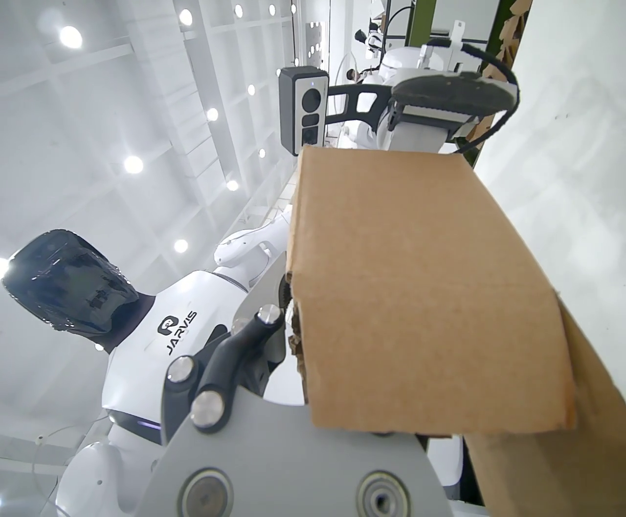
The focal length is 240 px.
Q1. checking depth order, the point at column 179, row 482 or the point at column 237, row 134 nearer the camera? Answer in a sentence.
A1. Of the point at column 179, row 482 and the point at column 237, row 134, the camera is closer to the point at column 179, row 482.

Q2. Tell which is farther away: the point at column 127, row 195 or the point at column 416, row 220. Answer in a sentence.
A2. From the camera's viewpoint, the farther of the point at column 127, row 195 and the point at column 416, row 220 is the point at column 127, row 195.

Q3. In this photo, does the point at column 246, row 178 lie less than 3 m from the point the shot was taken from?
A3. no

